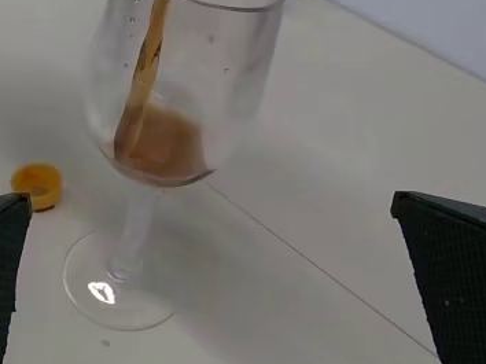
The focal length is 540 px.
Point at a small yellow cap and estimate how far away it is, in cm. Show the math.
Pixel: (37, 179)
Endpoints: (21, 167), (59, 202)
Apparent size = sqrt((59 - 21)**2 + (202 - 167)**2) = 52 px
True size ~ 3.1 cm
Depth = focal length * true size / apparent size = 540 * 3.1 / 52 = 32.2 cm
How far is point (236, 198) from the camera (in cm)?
36.3
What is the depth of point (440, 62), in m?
0.611
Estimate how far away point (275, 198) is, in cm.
37.1
